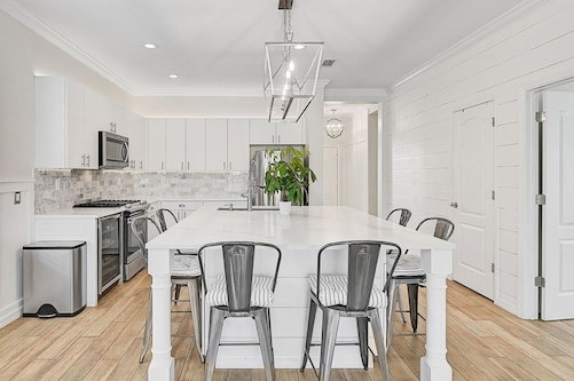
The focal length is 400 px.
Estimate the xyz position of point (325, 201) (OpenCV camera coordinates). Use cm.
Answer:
(105, 30, 1113)

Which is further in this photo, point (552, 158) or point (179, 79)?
point (179, 79)

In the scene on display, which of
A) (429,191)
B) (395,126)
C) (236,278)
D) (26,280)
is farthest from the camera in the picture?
(395,126)

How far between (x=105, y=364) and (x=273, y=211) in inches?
83.1

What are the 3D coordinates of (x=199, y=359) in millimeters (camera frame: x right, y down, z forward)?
(-593, 1143, 2715)

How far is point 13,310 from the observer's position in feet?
10.8

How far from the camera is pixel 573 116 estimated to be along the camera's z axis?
3687 mm

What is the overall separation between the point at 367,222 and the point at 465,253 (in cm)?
210

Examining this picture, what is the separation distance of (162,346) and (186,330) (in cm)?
97

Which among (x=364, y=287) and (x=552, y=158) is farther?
(x=552, y=158)

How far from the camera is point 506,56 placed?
3.88m

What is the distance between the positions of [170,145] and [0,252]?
11.7 feet

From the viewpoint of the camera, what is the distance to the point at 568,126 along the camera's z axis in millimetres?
3678

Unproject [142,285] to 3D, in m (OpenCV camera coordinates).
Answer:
(-1.64, 1.07, 4.46)

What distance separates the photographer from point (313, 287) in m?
2.42

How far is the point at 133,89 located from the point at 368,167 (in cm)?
502

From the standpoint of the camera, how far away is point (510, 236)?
155 inches

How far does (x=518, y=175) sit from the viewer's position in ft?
12.4

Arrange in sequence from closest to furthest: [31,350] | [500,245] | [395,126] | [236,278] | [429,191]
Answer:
[236,278], [31,350], [500,245], [429,191], [395,126]

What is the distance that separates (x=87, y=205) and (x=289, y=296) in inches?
121

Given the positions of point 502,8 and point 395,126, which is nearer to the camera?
point 502,8

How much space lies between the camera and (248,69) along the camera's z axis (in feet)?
17.6

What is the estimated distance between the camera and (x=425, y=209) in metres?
5.66
